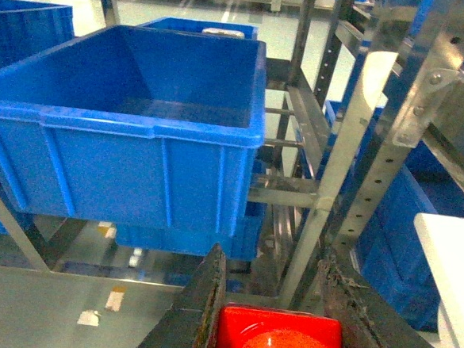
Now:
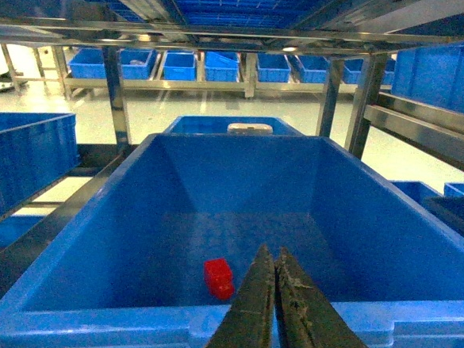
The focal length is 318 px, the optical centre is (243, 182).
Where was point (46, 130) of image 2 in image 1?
[41, 17]
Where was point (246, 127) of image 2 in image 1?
[217, 31]
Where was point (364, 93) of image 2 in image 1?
[337, 6]
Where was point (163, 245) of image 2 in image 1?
hidden
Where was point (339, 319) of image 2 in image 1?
on the gripper
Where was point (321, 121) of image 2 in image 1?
[296, 34]
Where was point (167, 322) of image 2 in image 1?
[27, 106]
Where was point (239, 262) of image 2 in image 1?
hidden
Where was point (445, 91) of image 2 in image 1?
hidden
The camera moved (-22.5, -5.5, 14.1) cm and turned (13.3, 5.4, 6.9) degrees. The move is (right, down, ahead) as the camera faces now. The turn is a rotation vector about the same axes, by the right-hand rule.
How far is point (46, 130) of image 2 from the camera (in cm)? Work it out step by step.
In image 1: (41, 17)
Lens distortion: small
With the camera's turn undone = (41, 17) rotated by (-13.3, -5.4, -6.9) degrees = (1, 120)
Parallax in x = 1 - 46 = -45 px
Pixels from centre = 1 - 243 = -242 px
Depth = (focal length · move right - pixels from centre · move ahead) / parallax = (318 · (-22.5) - (-242) · 14.1) / (-45) = (-7155 - (-3412.2)) / (-45) = -3742.8 / (-45) = 83.2 cm
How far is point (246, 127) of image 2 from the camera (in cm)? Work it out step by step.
In image 1: (217, 31)
Lens distortion: small
With the camera's turn undone = (217, 31) rotated by (-13.3, -5.4, -6.9) degrees = (177, 118)
Parallax in x = 177 - 246 = -69 px
Pixels from centre = 177 - 243 = -66 px
Depth = (focal length · move right - pixels from centre · move ahead) / parallax = (318 · (-22.5) - (-66) · 14.1) / (-69) = (-7155 - (-930.6)) / (-69) = -6224.4 / (-69) = 90.2 cm
